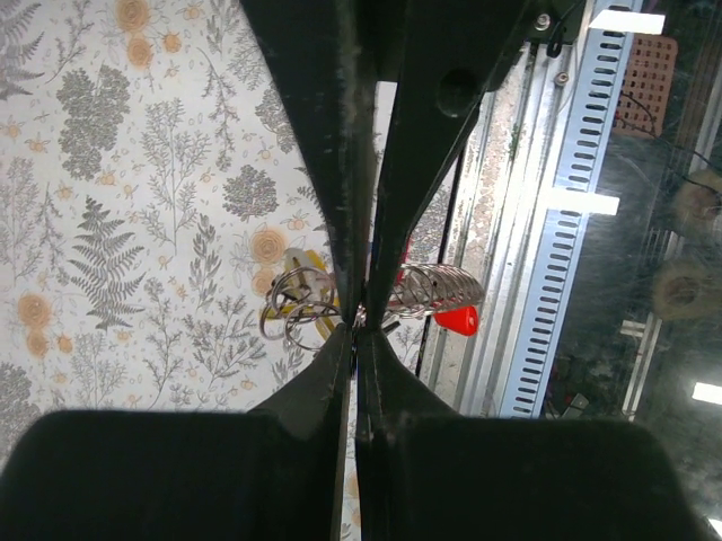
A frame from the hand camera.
If I drew a straight line from the spot at pixel [485, 32] to the spot at pixel [695, 165], how long would it be? (Unit: cm) Roughly is fine. -> 45
The spot at pixel [551, 149] and the spot at pixel [498, 23]: which one is nearer to the camera? -> spot at pixel [498, 23]
Which one is more in the foreground, the spot at pixel [485, 32] or the spot at pixel [695, 165]? -> spot at pixel [485, 32]
Taking depth into account, what's the distance between the spot at pixel [551, 149] and the spot at pixel [521, 245]? (Unit: cm) Roughly is fine. -> 10
Quick one: depth of the spot at pixel [521, 245]? (Unit: cm) Roughly is fine. -> 44
The spot at pixel [61, 382] vs the spot at pixel [457, 369]: is the first one farther from the camera? (yes/no) -> Yes.
Distance from the spot at pixel [498, 23] to the spot at pixel [457, 369]? (Unit: cm) Roughly is fine. -> 42
